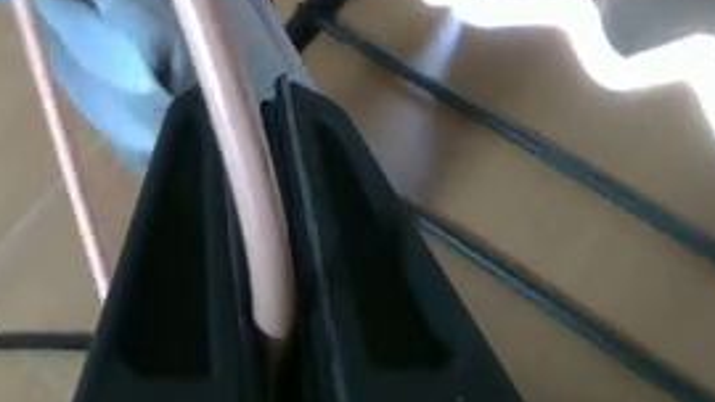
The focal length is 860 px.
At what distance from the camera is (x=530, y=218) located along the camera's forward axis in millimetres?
1069

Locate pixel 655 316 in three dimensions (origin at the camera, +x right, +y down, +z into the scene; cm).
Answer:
(31.6, 12.3, 102.8)

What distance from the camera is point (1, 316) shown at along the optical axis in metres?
1.057

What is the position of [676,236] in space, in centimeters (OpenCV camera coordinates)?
(34.9, 3.7, 105.5)

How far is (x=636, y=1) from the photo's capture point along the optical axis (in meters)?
1.086

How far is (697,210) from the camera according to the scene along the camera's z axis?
1063mm

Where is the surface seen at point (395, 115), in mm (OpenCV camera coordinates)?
(43, -110, 1117)

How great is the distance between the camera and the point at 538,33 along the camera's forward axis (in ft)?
3.755

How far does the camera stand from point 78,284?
107.0cm

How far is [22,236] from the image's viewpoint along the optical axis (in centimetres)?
108.8

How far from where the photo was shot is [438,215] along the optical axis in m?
1.072

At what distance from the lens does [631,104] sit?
1107 millimetres

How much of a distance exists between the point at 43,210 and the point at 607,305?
2.284ft

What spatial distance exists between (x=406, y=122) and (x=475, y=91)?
0.095 meters
